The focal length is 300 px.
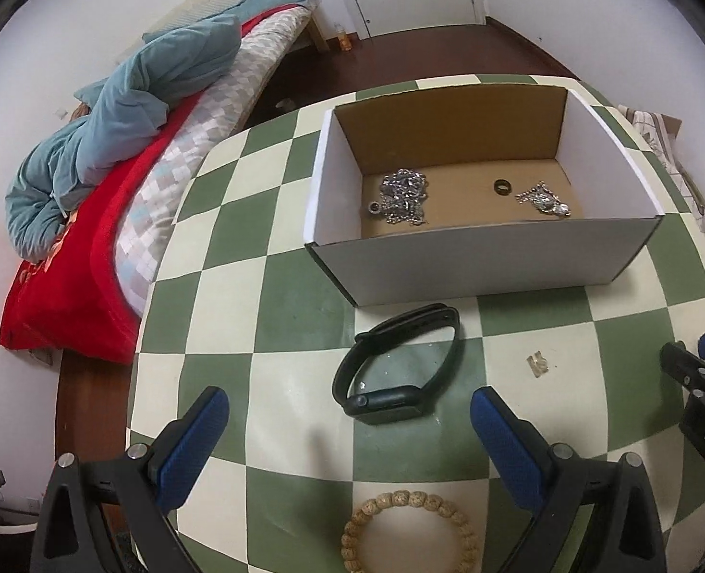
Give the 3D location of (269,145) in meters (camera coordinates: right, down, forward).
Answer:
(-0.097, -0.167, 0.310)

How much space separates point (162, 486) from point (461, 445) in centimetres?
13.9

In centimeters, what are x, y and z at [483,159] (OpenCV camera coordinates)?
(10.4, -10.2, 20.3)

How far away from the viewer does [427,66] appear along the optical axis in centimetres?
112.4

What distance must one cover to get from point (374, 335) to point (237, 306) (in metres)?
0.12

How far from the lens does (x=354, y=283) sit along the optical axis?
0.16m

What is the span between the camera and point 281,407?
0.562ft

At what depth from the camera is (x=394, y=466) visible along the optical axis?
13.7 centimetres

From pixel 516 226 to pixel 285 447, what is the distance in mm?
172

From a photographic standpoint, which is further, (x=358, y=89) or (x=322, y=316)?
(x=358, y=89)

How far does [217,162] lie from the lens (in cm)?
33.9

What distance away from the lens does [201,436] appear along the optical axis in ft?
0.26

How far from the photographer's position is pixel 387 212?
0.21 meters

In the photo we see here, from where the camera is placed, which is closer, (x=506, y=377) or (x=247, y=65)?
(x=506, y=377)

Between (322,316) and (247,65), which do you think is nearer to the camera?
(322,316)

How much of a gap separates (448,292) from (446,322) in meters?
0.02

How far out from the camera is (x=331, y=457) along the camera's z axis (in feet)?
0.49

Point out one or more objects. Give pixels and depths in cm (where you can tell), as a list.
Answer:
- black band (396, 365)
- box (484, 254): 12.4 cm
